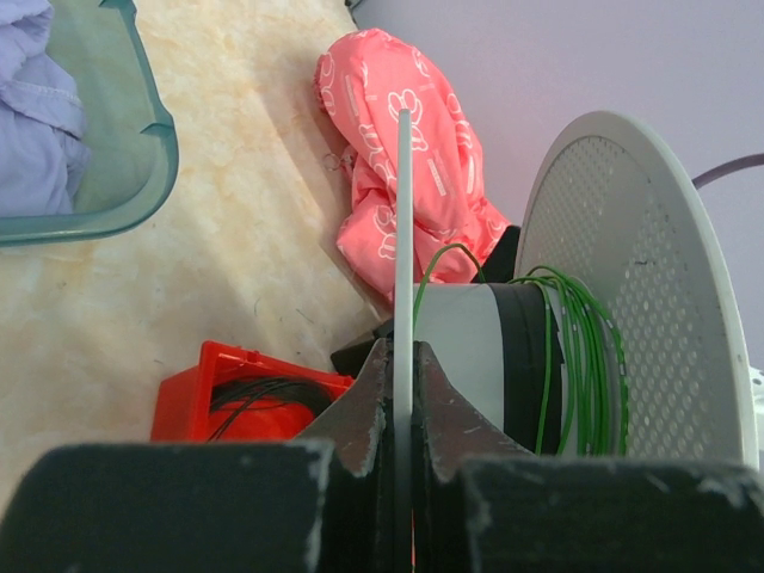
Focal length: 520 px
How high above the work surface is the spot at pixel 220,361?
3.0 in
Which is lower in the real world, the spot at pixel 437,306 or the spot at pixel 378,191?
the spot at pixel 378,191
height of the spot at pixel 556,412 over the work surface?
11.9 in
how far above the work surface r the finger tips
11.1 in
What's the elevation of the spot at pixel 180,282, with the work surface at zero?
0.0 in
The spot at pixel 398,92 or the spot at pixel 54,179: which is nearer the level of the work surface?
the spot at pixel 54,179
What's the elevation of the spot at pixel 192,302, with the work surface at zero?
0.0 in
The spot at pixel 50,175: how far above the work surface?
1.8 in
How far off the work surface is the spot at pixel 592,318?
12.6 in
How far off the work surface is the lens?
14.7 in
